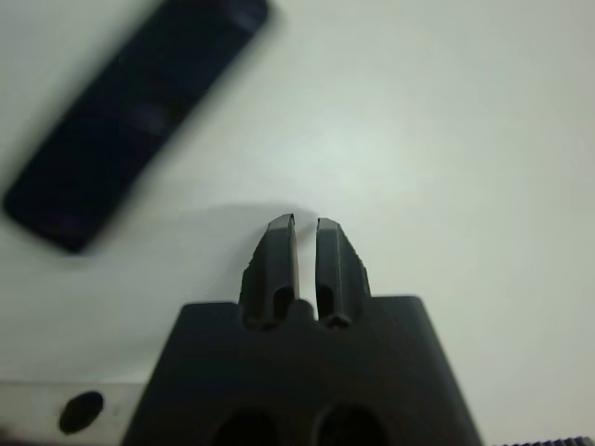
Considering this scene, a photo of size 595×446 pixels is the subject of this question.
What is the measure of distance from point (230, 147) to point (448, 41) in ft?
0.337

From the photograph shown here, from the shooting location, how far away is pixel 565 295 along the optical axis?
0.226 m

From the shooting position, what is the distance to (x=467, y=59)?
12.2 cm

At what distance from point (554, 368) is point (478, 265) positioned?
21.3 cm

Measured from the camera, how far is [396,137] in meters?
0.124

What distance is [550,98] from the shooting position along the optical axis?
142mm

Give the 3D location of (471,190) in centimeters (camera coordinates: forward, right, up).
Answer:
(14.7, 8.8, 2.6)

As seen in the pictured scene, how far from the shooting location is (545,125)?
0.148 m

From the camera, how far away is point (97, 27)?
0.277 ft

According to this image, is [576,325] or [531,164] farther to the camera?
[576,325]

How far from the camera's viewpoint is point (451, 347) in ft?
0.626

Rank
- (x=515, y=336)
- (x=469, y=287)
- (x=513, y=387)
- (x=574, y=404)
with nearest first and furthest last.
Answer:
(x=469, y=287) < (x=515, y=336) < (x=513, y=387) < (x=574, y=404)

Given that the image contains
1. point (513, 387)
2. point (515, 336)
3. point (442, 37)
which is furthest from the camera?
point (513, 387)

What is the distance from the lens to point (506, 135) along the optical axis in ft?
0.462

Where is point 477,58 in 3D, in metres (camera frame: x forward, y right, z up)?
(0.123, 0.077, 0.081)

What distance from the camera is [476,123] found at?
0.134m

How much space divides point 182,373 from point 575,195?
0.807 ft

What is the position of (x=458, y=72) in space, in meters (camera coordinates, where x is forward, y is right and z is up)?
(0.122, 0.068, 0.074)

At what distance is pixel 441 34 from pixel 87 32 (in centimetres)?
13.1

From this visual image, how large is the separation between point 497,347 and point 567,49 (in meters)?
0.199

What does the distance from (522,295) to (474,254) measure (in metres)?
0.074

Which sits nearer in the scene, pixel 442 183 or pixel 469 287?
pixel 442 183
